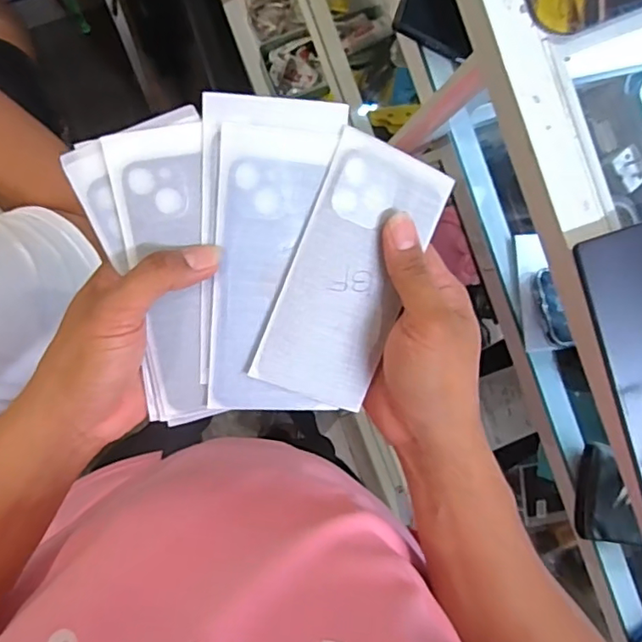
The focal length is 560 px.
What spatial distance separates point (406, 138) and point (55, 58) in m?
1.018

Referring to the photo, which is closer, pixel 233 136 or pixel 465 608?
pixel 233 136

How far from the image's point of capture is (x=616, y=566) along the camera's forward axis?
533 mm

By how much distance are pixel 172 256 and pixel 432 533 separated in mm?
234

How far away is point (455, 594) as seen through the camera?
1.153 ft

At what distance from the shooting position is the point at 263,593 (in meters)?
0.242

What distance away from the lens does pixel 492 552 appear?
13.59 inches

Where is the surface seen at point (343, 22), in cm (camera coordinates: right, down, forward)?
(3.5, -51.4, 96.3)

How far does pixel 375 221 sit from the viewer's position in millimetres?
327

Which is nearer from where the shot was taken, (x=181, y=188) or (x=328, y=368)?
(x=181, y=188)

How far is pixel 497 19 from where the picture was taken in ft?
1.038

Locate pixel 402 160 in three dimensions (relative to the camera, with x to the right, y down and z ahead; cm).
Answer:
(4.6, -9.4, 32.8)

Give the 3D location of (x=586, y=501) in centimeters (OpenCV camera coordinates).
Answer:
(24.2, 16.7, 52.9)

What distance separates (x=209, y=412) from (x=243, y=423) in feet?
3.317

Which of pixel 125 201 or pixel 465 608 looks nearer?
pixel 125 201

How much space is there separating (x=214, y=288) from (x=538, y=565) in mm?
261

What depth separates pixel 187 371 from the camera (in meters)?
0.321

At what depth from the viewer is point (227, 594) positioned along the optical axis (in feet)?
0.773

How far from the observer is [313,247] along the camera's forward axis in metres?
0.320

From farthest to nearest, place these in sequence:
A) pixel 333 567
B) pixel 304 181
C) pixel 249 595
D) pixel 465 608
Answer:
pixel 465 608 → pixel 304 181 → pixel 333 567 → pixel 249 595

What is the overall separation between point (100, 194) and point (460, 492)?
266 millimetres

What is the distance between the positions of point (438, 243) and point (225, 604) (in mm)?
633

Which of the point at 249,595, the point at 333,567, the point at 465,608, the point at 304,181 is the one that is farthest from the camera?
the point at 465,608
